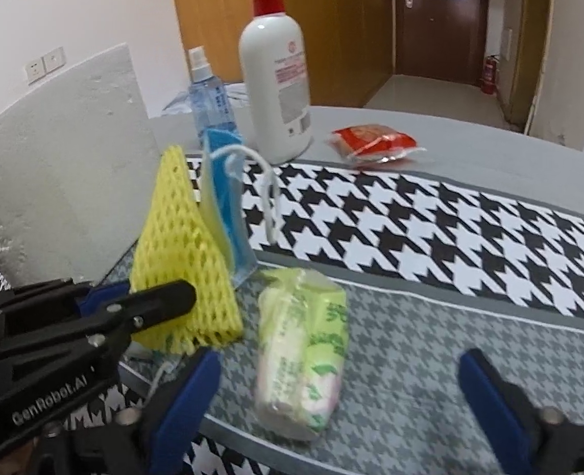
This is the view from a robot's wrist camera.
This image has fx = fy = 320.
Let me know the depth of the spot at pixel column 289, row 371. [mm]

115mm

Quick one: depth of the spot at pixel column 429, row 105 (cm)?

237.4cm

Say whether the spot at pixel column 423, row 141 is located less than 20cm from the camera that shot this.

no

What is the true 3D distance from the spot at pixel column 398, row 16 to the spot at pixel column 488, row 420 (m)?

3.849m

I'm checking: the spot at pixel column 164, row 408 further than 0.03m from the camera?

yes

